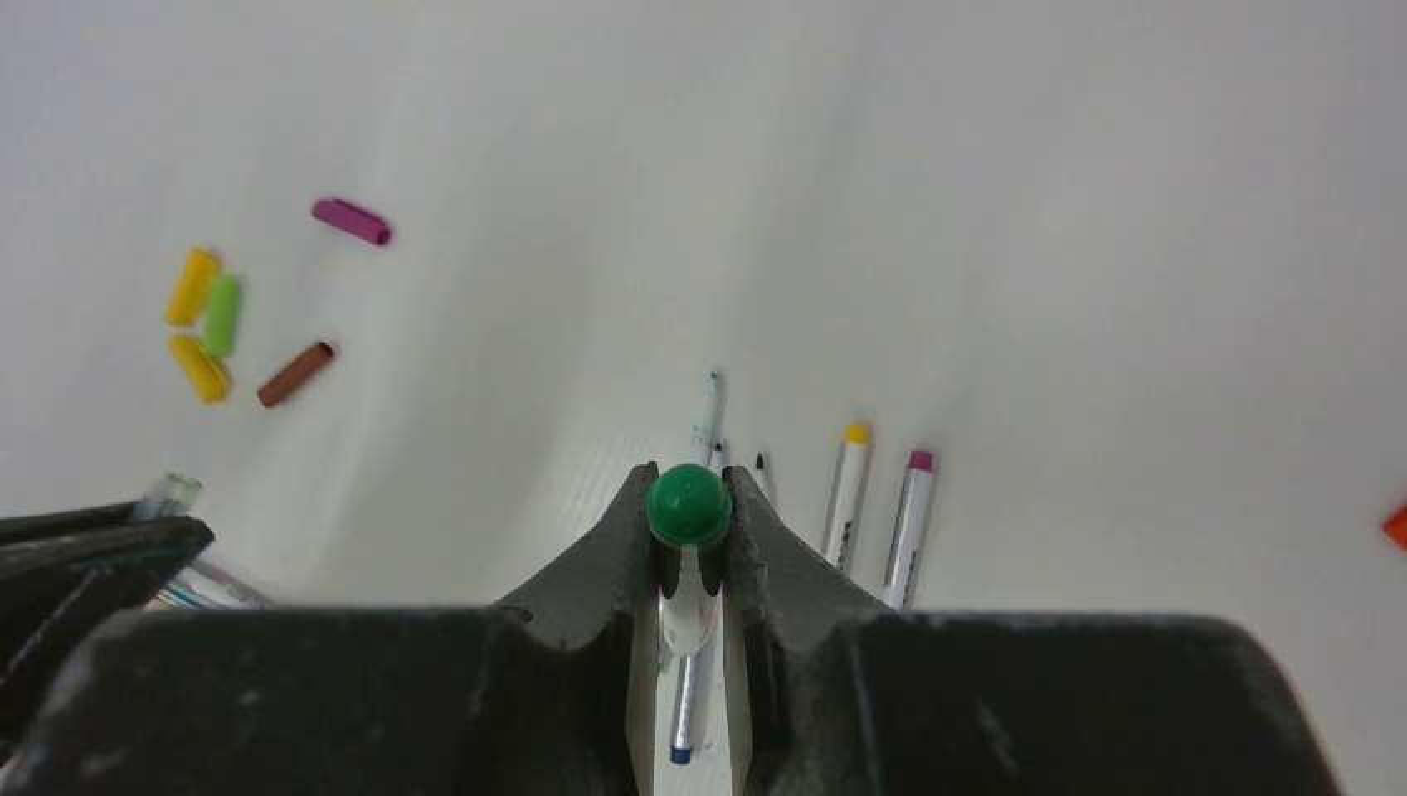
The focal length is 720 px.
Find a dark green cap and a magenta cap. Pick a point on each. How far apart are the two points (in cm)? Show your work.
Dark green cap: pixel (686, 501), depth ≈ 10.8 cm
Magenta cap: pixel (359, 223), depth ≈ 34.9 cm
Offset across the image ≈ 19.4 cm
Depth offset = 34.9 − 10.8 = 24.1 cm
Total distance = √(offset across the image² + depth offset²) = √(19.4² + 24.1²) = 30.9 cm
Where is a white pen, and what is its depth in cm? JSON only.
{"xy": [916, 496], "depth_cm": 27.9}
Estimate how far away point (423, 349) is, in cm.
34.4
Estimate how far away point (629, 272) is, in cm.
32.3
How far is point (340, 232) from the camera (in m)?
0.36
